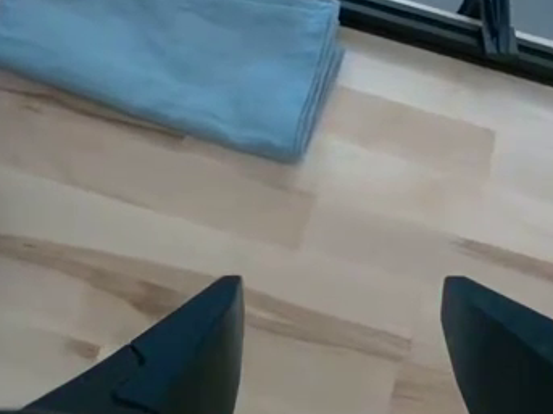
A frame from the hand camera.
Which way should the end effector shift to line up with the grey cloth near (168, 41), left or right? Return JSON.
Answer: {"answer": "left"}
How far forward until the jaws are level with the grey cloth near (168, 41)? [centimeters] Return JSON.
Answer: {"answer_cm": 30.6}
